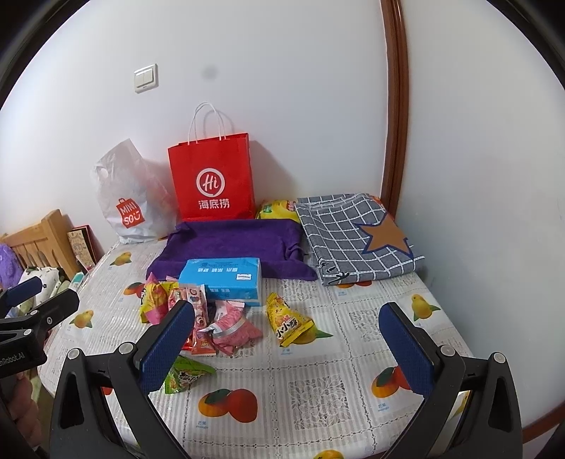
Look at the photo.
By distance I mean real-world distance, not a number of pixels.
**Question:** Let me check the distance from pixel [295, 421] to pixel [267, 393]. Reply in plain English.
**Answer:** Just about 2 inches.

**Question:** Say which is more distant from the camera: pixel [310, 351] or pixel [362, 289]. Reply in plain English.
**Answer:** Pixel [362, 289] is the more distant one.

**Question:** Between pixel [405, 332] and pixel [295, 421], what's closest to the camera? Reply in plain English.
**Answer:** Pixel [405, 332], it seems.

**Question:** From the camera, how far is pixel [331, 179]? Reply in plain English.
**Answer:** Roughly 28 inches from the viewpoint.

